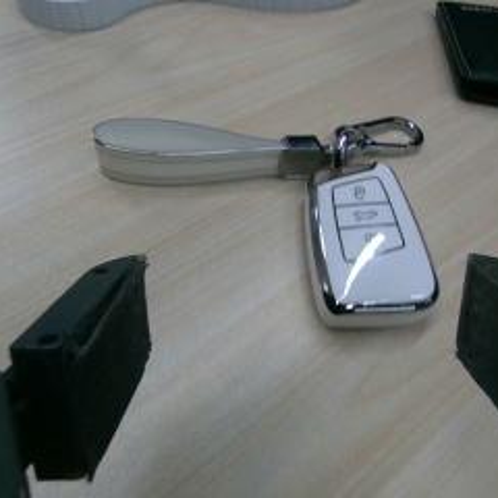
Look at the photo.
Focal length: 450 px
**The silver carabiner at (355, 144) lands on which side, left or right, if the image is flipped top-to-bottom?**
right

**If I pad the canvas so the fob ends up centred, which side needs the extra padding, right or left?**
right

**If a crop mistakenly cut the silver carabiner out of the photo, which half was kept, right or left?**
left

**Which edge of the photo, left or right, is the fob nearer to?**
right

